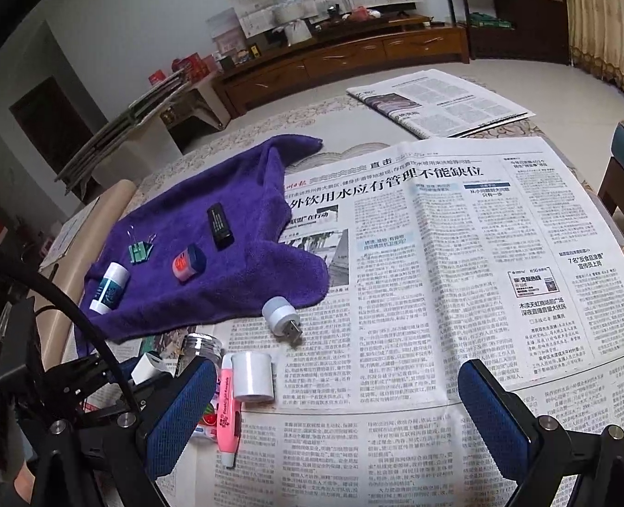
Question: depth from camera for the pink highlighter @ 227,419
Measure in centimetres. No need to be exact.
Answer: 17 centimeters

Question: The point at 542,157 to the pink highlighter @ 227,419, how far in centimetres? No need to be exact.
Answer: 39 centimeters

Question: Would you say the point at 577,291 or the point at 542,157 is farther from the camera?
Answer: The point at 542,157

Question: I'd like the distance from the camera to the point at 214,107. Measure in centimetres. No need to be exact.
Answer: 185 centimeters

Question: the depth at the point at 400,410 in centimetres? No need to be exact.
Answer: 15 centimeters

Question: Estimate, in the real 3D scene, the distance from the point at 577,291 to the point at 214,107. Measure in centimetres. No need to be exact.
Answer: 224 centimeters

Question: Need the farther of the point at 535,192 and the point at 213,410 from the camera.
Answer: The point at 535,192

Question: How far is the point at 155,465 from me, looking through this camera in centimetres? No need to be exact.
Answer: 6 centimeters

